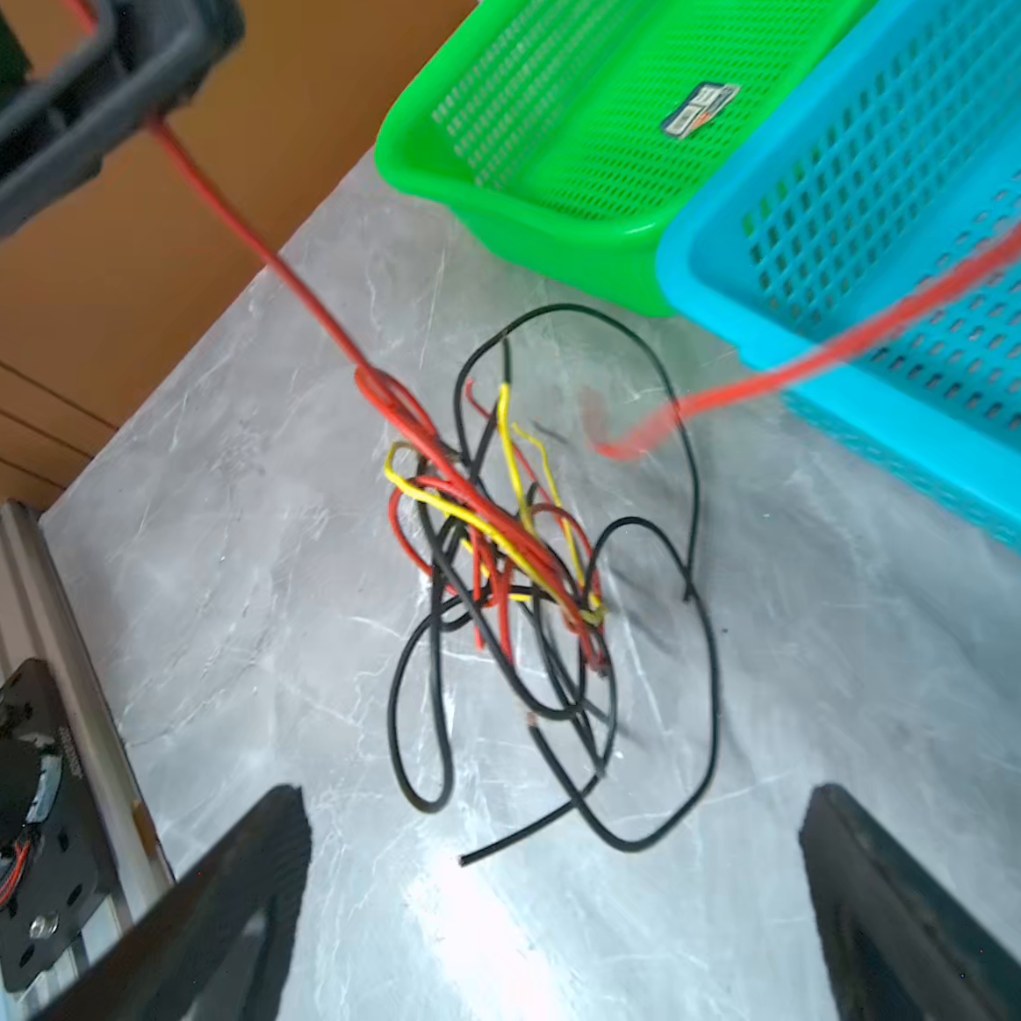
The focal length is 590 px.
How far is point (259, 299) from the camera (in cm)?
56.0
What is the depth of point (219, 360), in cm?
54.0
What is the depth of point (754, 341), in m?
0.201
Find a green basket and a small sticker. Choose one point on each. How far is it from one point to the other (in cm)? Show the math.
Green basket: at (521, 133), depth ≈ 45.4 cm
Small sticker: at (702, 104), depth ≈ 42.8 cm
Offset across the image ≈ 13.3 cm
Depth offset = 45.4 - 42.8 = 2.6 cm
Straight-line distance = √(offset across the image² + depth offset²) = √(13.3² + 2.6²) = 13.6 cm
